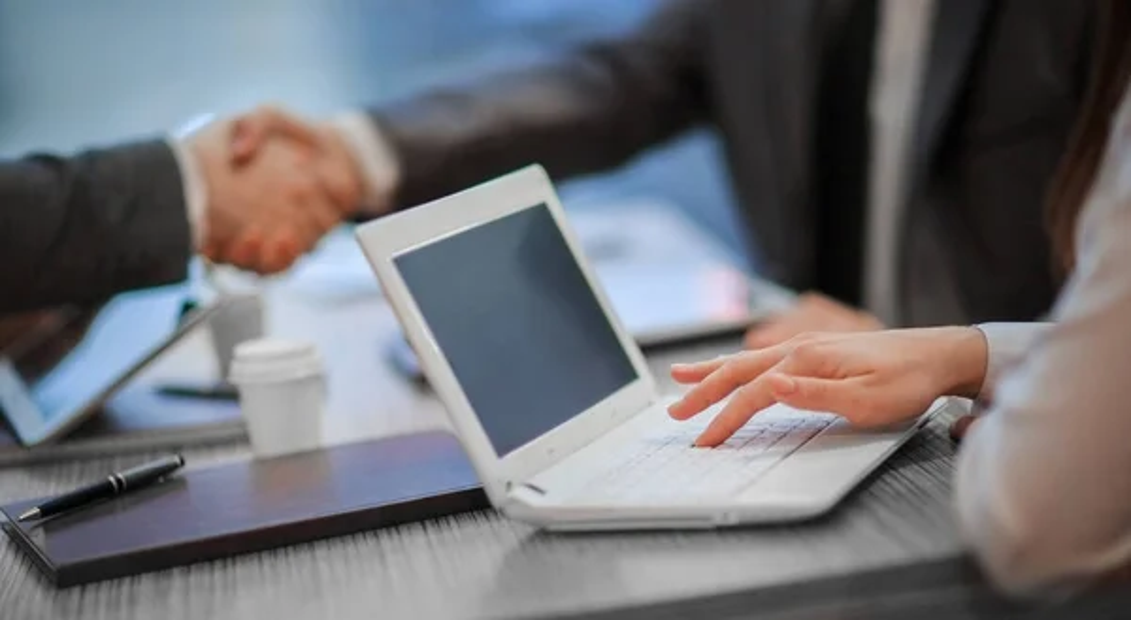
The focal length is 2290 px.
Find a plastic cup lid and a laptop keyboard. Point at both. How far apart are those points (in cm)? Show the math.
Plastic cup lid: at (274, 360), depth: about 178.2 cm
Laptop keyboard: at (702, 466), depth: about 157.1 cm
Offset across the image: about 32.7 cm
Depth offset = 178.2 - 157.1 = 21.1 cm
Total distance = sqrt(offset across the image^2 + depth offset^2) = sqrt(32.7^2 + 21.1^2) = 38.9 cm
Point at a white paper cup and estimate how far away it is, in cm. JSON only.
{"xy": [279, 394], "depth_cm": 176.7}
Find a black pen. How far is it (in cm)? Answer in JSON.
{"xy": [108, 487], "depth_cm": 165.7}
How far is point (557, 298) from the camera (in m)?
1.680
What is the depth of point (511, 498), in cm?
154.4
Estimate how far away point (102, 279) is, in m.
2.036
